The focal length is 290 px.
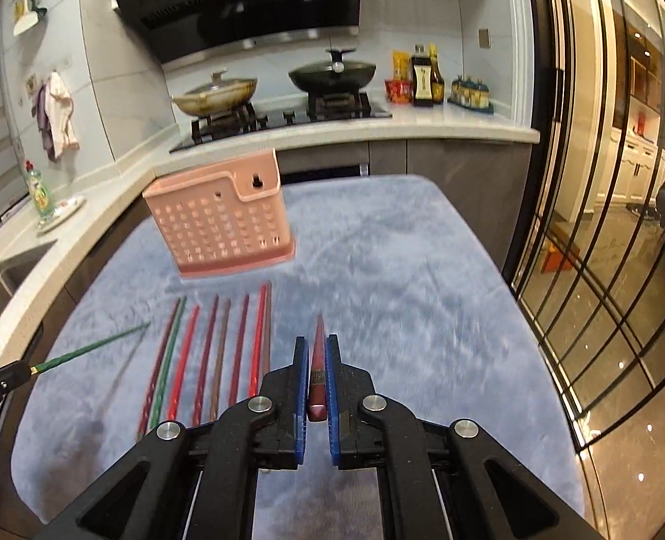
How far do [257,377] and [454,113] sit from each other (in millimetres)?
1110

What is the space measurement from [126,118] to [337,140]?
30.56 inches

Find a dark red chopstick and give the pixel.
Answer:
[318, 363]

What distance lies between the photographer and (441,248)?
1.328ft

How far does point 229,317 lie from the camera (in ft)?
1.13

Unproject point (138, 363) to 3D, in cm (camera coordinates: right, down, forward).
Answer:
(-23.9, 11.6, 29.5)

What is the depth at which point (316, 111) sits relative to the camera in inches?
37.94

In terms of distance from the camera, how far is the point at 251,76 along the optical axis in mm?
1108

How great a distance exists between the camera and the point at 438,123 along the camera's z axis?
0.80 meters

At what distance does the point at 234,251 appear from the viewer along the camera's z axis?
0.40 m

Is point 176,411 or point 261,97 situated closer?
point 176,411

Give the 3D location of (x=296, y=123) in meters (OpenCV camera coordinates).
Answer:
(-0.112, -0.471, 0.861)

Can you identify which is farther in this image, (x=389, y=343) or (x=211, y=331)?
(x=211, y=331)

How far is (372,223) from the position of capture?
1.531 feet

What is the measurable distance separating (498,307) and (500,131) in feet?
2.58

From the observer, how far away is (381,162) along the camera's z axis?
0.86 metres

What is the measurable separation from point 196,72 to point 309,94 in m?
0.58
